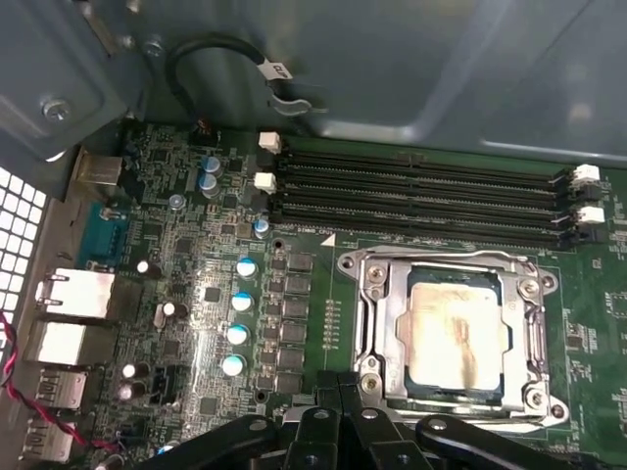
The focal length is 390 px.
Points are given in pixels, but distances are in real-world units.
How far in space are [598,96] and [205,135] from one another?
170mm

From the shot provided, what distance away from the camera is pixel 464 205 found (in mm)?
187

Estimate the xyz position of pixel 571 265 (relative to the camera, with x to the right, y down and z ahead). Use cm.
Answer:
(12.4, 1.3, 18.3)

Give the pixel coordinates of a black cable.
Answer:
(213,42)

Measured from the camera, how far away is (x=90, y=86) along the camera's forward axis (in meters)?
0.12

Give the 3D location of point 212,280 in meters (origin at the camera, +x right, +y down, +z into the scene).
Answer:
(-0.044, 0.018, 0.174)

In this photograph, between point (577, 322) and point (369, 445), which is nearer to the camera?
point (369, 445)

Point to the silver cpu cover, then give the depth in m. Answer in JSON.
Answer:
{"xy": [384, 315], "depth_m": 0.167}

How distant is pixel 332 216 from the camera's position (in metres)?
0.18

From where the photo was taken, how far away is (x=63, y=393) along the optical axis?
0.14 metres

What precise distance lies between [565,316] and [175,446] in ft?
0.56

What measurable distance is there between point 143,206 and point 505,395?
17.9cm

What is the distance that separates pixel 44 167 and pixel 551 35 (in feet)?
0.59

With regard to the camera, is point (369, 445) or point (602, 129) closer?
point (369, 445)

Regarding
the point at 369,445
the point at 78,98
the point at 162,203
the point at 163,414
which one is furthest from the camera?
the point at 162,203

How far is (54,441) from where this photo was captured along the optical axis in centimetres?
14.1

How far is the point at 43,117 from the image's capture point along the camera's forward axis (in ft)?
0.39

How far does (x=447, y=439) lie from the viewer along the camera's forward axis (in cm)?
9.9

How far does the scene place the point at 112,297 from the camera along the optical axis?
5.68 inches
